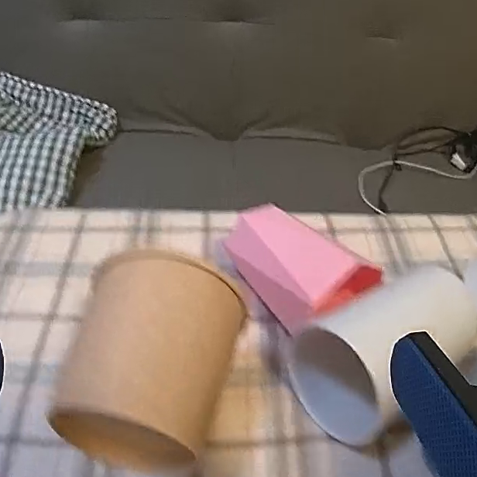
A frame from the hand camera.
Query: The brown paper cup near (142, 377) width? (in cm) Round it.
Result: Approximately 7cm.
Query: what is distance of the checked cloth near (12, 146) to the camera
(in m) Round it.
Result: Approximately 0.76m.
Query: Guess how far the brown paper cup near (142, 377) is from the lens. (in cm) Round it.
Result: Approximately 19cm.
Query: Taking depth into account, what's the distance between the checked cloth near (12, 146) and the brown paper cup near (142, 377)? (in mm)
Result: Approximately 656mm.
